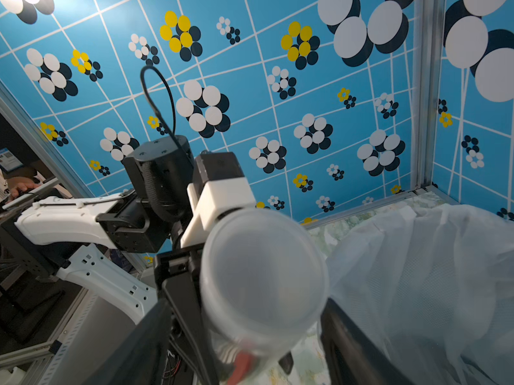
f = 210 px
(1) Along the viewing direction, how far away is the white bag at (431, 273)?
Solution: 0.287 m
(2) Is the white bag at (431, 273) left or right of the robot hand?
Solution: right
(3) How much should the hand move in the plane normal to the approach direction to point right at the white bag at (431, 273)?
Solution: right by 0.254 m / down by 0.136 m
